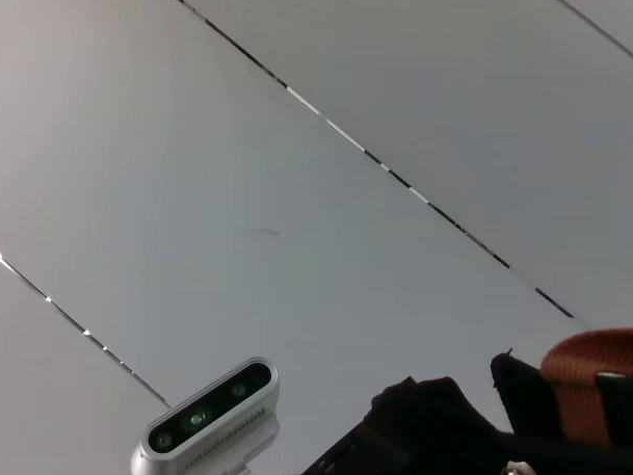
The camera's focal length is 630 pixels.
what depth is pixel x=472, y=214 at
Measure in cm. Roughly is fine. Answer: About 76 centimetres.
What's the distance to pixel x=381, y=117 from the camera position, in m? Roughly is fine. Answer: About 0.74 metres.
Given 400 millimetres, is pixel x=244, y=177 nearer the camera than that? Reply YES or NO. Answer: NO.
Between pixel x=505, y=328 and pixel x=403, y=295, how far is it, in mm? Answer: About 132 millimetres.
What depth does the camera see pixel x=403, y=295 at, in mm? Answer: About 772 millimetres.
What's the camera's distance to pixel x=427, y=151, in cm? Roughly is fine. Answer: About 74 centimetres.
